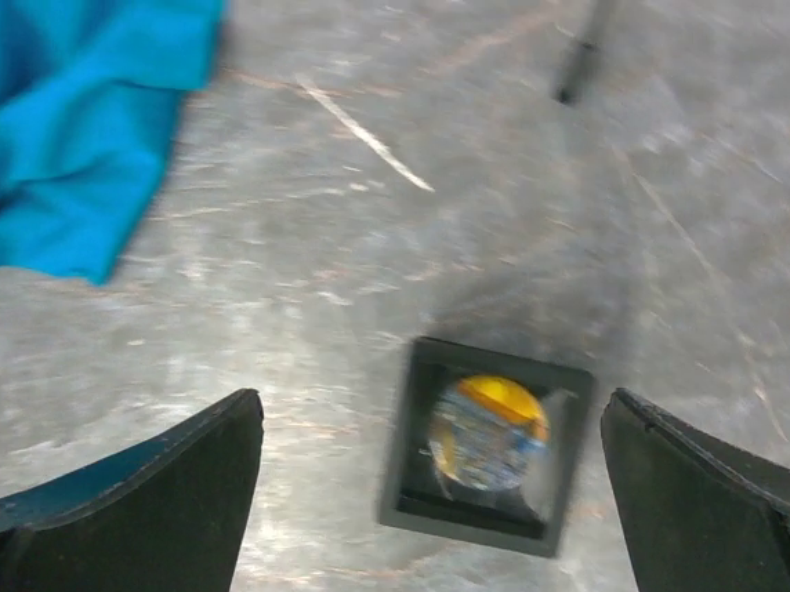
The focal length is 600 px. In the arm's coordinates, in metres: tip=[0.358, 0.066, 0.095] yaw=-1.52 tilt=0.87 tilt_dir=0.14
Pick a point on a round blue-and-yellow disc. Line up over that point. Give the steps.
Round blue-and-yellow disc: at (486, 428)
Going straight down, the gripper lands at: (452, 373)
Offset right in the picture ≈ 0.012 m
Offset up in the picture ≈ -0.021 m
Picture right, in the arm's axes = (cos(yaw), sin(yaw)) = (cos(-1.52), sin(-1.52)) = (0.051, -0.999)
Picture up, in the arm's axes = (-sin(yaw), cos(yaw)) = (0.999, 0.051)
Move = offset right × picture right + offset up × picture up = 0.012 × (0.051, -0.999) + (-0.021) × (0.999, 0.051) = (-0.020, -0.013) m
Target = tip + move = (0.358, 0.066) + (-0.020, -0.013) = (0.338, 0.053) m
Length of the move = √((-0.020)² + (-0.013)²) = 0.024 m
Lined up before the move (within 0.02 m)? 0.024 ≥ 0.02, so no
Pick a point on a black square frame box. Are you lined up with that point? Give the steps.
Black square frame box: at (511, 518)
Going straight down, the gripper lands at: (452, 373)
Offset right in the picture ≈ 0.022 m
Offset up in the picture ≈ -0.057 m
Picture right, in the arm's axes = (cos(yaw), sin(yaw)) = (cos(-1.52), sin(-1.52)) = (0.051, -0.999)
Picture up, in the arm's axes = (-sin(yaw), cos(yaw)) = (0.999, 0.051)
Move = offset right × picture right + offset up × picture up = 0.022 × (0.051, -0.999) + (-0.057) × (0.999, 0.051) = (-0.056, -0.025) m
Target = tip + move = (0.358, 0.066) + (-0.056, -0.025) = (0.302, 0.041) m
Length of the move = √((-0.056)² + (-0.025)²) = 0.061 m
Lined up (within 0.02 m)? 0.061 ≥ 0.02, so no
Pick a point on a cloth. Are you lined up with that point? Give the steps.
Cloth: at (20, 93)
Going straight down, the gripper lands at: (452, 373)
Offset right in the picture ≈ -0.165 m
Offset up in the picture ≈ 0.106 m
Picture right, in the arm's axes = (cos(yaw), sin(yaw)) = (cos(-1.52), sin(-1.52)) = (0.051, -0.999)
Picture up, in the arm's axes = (-sin(yaw), cos(yaw)) = (0.999, 0.051)
Move = offset right × picture right + offset up × picture up = -0.165 × (0.051, -0.999) + 0.106 × (0.999, 0.051) = (0.097, 0.170) m
Target = tip + move = (0.358, 0.066) + (0.097, 0.170) = (0.455, 0.236) m
Length of the move = √(0.097² + 0.170²) = 0.196 m
Lined up (within 0.02 m)? 0.196 ≥ 0.02, so no
